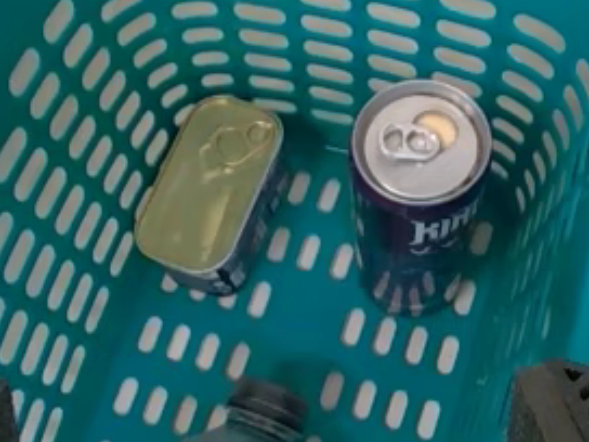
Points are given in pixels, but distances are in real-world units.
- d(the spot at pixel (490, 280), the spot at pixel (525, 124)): 3.7 inches.
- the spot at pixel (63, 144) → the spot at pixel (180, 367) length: 5.6 inches.
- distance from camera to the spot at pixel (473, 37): 15.6 inches.
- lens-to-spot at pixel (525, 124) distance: 16.5 inches.
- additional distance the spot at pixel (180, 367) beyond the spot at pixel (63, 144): 2.5 inches.
